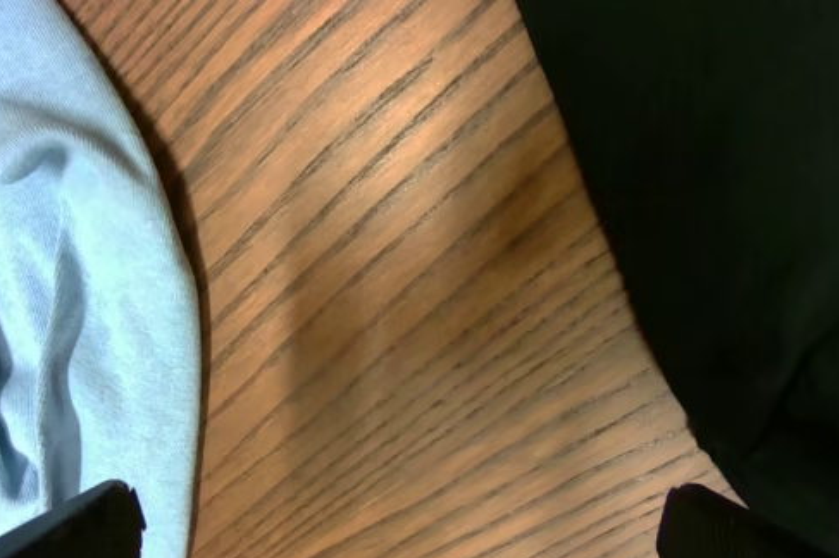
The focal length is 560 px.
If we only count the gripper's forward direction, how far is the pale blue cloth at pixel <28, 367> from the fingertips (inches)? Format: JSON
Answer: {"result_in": 3}
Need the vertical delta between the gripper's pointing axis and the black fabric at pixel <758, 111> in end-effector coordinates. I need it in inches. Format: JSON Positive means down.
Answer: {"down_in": -2}
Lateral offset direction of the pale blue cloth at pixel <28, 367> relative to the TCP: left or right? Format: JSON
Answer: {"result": "left"}
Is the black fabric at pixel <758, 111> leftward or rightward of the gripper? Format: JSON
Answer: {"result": "right"}
